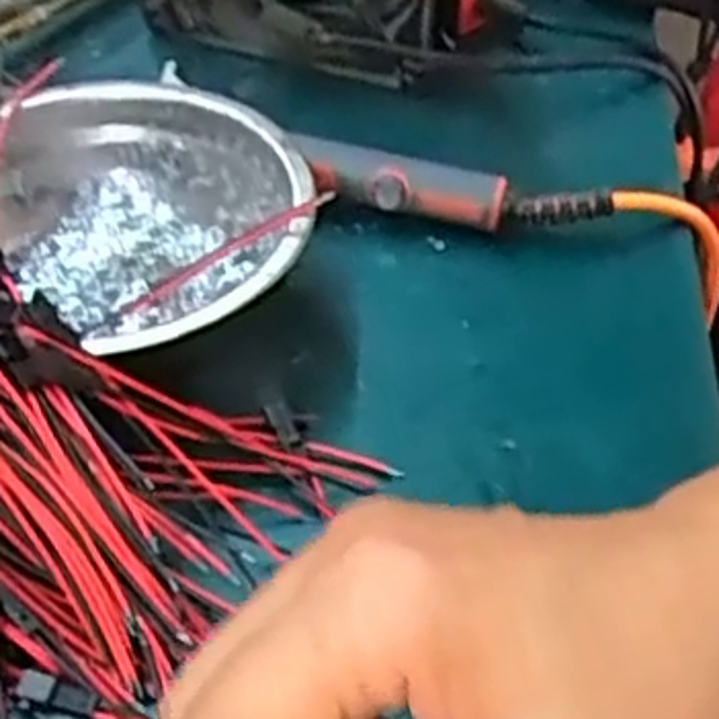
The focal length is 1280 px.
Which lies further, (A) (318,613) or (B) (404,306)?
(B) (404,306)

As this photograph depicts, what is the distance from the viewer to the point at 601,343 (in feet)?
1.35

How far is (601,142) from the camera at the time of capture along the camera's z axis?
20.40 inches

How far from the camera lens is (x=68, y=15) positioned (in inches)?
20.09

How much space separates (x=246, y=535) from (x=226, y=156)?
0.14 meters

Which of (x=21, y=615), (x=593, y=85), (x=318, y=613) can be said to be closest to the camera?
(x=318, y=613)

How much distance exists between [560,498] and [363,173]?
0.14m

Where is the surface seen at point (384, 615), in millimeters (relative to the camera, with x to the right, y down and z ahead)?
(4, 44, 218)

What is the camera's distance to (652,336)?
0.41 meters

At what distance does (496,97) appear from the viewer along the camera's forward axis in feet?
1.64

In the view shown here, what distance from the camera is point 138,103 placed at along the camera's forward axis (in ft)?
1.42

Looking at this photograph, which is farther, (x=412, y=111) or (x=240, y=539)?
(x=412, y=111)

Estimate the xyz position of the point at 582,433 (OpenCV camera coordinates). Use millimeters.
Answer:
(66, 22, 381)

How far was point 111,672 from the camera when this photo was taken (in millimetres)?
308

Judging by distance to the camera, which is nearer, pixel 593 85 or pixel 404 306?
pixel 404 306

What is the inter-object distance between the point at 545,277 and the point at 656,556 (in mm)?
202

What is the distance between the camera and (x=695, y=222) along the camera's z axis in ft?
1.48

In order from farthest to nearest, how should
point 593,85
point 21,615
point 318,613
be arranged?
point 593,85, point 21,615, point 318,613

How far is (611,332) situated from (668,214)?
0.06 m

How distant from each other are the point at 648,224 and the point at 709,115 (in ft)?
0.40

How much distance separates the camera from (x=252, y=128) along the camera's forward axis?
1.371ft

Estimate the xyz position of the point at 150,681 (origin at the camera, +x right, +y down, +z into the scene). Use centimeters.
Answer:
(-5.2, 7.9, 31.0)

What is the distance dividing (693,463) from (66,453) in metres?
0.18
